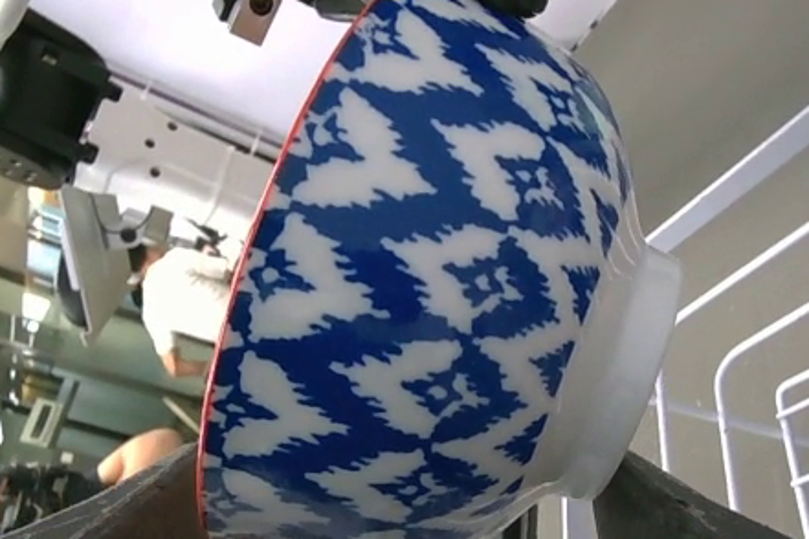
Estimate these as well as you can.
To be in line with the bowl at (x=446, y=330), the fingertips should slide 0.7 cm right.
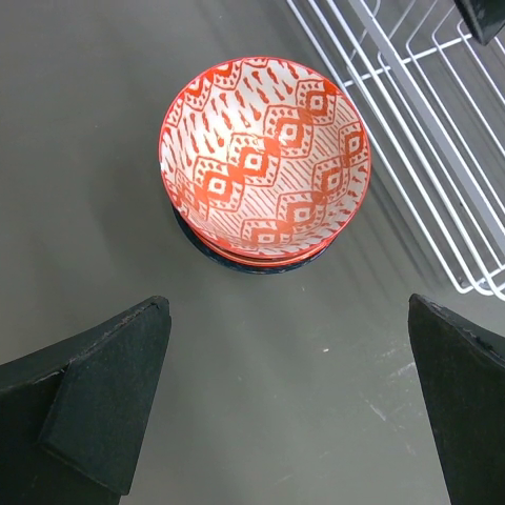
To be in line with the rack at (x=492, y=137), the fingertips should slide 18.8 cm right.
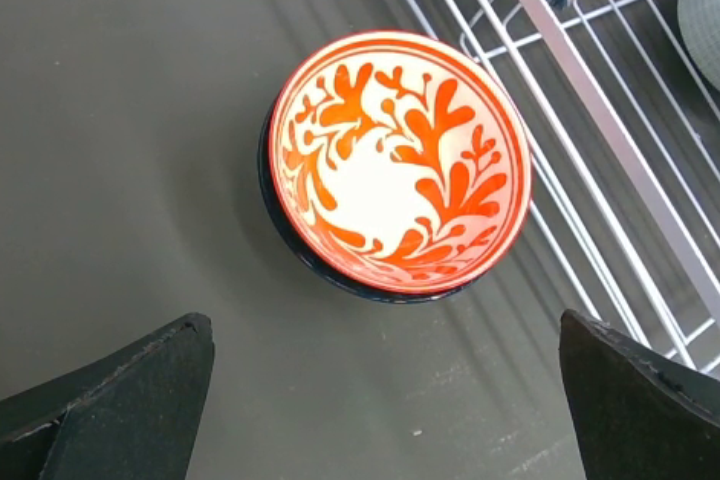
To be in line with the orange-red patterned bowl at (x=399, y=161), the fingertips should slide 0.8 cm right.
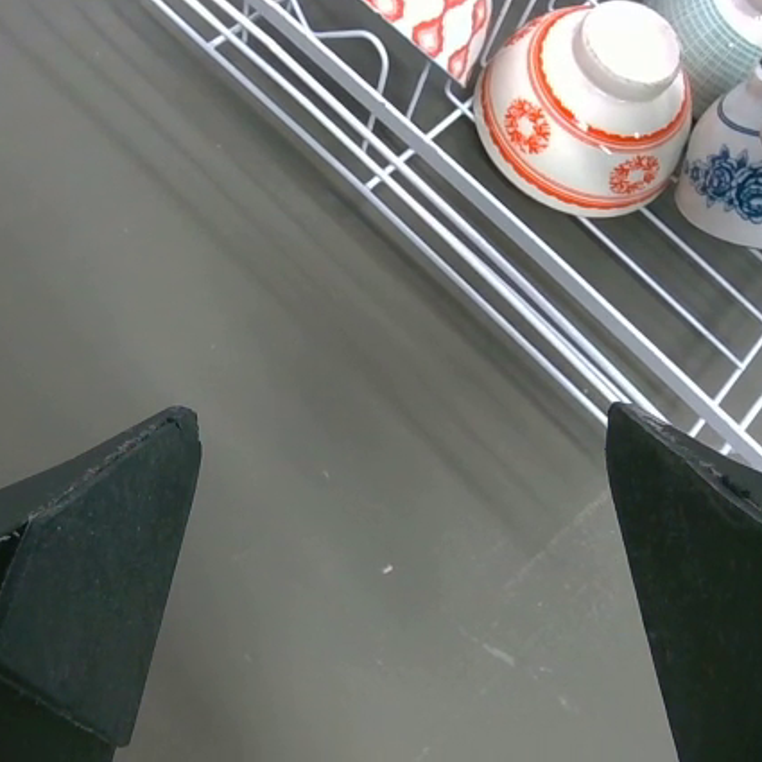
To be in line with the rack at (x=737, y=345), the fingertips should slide 18.0 cm right.
